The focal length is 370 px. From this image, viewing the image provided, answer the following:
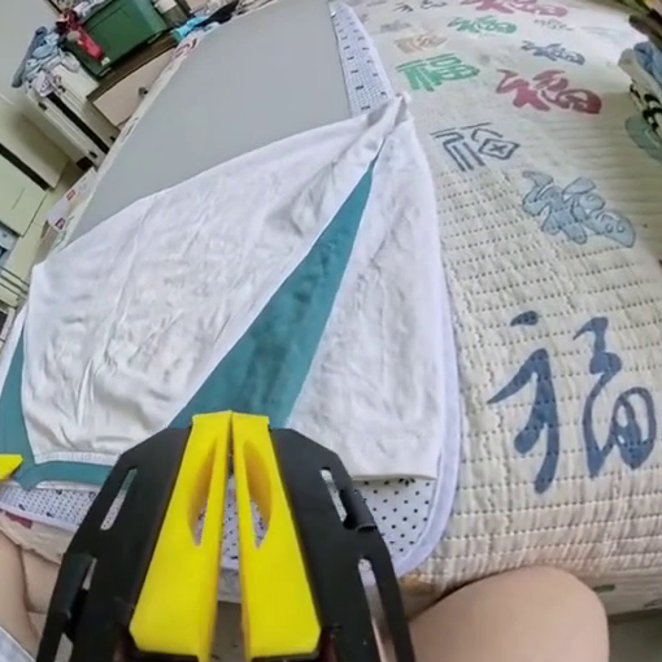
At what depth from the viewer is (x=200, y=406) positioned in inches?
8.94

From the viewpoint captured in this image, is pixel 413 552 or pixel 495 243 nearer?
pixel 413 552

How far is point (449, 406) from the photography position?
19.9 centimetres

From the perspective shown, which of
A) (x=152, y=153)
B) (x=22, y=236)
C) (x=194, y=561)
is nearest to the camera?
(x=194, y=561)

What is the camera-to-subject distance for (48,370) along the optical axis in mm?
306

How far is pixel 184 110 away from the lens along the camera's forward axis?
614mm

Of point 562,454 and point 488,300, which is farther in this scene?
point 488,300

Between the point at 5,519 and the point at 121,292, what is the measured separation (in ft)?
1.06

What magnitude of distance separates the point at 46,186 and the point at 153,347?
9.302 feet

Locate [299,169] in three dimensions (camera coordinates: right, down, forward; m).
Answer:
(-0.024, -0.159, 0.353)

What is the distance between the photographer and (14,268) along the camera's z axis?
69.44 inches

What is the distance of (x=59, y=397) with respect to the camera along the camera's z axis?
27.9 cm

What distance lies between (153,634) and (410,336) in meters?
0.20

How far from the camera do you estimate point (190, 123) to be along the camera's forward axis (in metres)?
0.55

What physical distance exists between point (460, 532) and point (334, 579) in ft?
0.47

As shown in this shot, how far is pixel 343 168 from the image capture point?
33.0cm

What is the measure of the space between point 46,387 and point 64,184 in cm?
280.7

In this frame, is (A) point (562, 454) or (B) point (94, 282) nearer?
(A) point (562, 454)

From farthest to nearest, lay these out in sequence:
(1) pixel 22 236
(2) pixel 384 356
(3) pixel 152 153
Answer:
(1) pixel 22 236, (3) pixel 152 153, (2) pixel 384 356

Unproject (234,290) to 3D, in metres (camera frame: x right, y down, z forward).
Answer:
(-0.073, -0.033, 0.279)

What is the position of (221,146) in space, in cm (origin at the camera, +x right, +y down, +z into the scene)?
(-12.7, -24.7, 44.9)

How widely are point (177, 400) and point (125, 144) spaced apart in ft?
2.33

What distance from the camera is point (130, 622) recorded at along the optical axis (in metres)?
0.04
